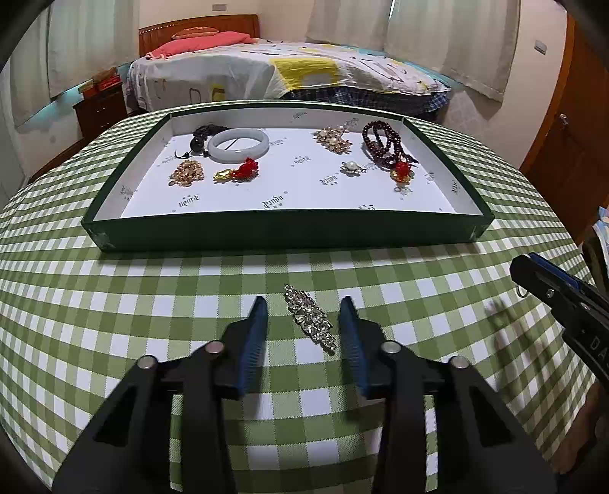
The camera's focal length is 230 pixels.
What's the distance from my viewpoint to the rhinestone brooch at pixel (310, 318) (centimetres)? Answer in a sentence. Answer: Along the camera's viewing axis, the rhinestone brooch at pixel (310, 318) is 12.5 cm out.
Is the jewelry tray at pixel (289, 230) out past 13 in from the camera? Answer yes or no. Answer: No
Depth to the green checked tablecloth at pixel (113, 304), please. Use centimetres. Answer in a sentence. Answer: The camera sees the green checked tablecloth at pixel (113, 304) at a depth of 11.4 cm.
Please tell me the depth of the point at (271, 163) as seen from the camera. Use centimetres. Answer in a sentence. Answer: Along the camera's viewing axis, the point at (271, 163) is 22.2 cm out.
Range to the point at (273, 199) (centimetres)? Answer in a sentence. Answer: The point at (273, 199) sits 18.6 cm from the camera.
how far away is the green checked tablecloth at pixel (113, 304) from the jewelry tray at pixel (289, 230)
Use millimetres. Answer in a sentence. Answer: The distance separating the jewelry tray at pixel (289, 230) and the green checked tablecloth at pixel (113, 304) is roughly 130 mm.
